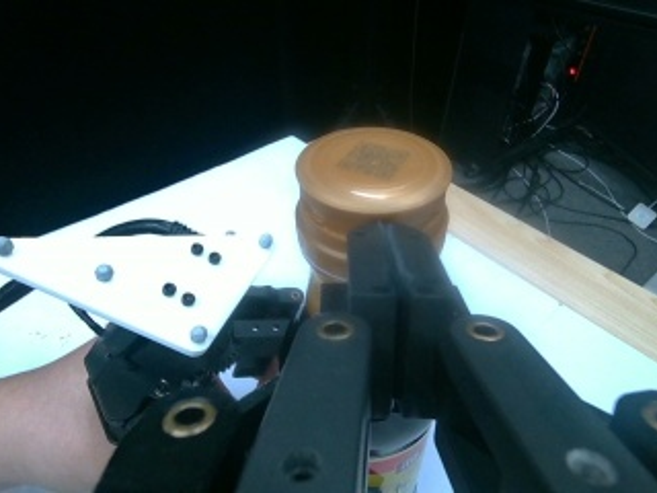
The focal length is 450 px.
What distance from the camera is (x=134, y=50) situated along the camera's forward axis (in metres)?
0.83

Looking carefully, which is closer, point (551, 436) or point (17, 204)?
point (551, 436)

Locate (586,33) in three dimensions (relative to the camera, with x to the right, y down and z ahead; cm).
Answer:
(97.0, -79.9, 162.2)

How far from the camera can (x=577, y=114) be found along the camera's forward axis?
1.79 metres

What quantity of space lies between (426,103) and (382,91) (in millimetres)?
231

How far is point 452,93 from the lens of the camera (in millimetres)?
1681

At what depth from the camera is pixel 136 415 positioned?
0.18m

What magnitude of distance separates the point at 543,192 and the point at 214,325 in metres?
1.77

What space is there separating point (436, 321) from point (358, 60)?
1397mm

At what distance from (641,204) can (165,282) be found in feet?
5.85

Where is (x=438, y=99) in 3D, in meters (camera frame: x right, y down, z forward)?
(0.415, -0.552, 1.660)

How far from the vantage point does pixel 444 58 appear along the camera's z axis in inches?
61.19

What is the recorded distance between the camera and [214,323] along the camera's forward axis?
0.510 feet

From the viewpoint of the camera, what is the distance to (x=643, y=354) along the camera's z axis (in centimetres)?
36.5

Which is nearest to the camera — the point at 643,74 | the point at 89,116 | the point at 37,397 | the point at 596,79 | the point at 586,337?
the point at 37,397

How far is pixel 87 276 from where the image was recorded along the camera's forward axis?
144 millimetres

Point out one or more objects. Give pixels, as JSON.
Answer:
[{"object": "copper-coloured cap", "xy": [374, 194]}]

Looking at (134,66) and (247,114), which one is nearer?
(134,66)
